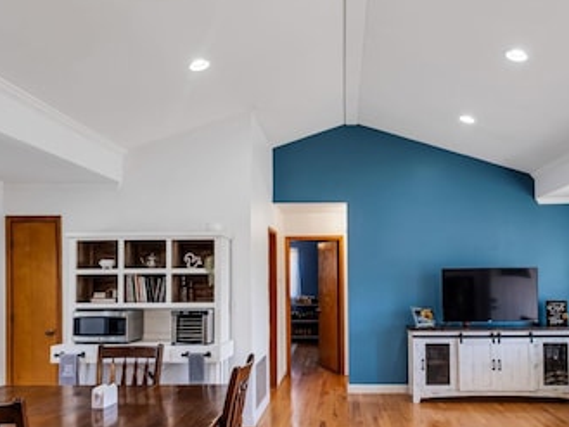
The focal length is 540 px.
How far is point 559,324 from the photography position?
577 centimetres

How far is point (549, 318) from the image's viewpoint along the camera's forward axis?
5.84 meters

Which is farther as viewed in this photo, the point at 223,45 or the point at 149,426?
the point at 223,45

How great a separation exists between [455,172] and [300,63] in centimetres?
275

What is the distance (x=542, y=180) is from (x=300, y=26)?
3.60m

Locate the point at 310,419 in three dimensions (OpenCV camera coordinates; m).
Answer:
(0.26, 2.04, 5.12)

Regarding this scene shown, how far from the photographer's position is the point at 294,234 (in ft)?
25.3

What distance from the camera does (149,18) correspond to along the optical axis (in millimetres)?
3265

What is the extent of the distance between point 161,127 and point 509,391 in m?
4.49

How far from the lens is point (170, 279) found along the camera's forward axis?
482 centimetres

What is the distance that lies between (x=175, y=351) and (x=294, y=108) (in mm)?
2625

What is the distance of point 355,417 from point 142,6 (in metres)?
4.02

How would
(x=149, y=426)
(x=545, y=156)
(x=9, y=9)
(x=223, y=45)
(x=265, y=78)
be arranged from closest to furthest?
(x=149, y=426) < (x=9, y=9) < (x=223, y=45) < (x=265, y=78) < (x=545, y=156)

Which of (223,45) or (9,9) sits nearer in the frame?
(9,9)

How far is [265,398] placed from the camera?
5.67 m

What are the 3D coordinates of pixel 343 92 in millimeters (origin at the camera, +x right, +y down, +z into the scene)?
(594, -1170, 5423)

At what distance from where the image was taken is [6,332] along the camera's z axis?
5140 mm

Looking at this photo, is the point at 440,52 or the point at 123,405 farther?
the point at 440,52

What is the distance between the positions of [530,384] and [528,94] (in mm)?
3159

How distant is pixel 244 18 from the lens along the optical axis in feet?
11.8

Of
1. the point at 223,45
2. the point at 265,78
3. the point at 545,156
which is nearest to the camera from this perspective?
the point at 223,45

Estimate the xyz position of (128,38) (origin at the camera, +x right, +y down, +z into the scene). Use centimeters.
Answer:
(-92, -102, 342)

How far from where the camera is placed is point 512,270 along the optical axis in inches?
232
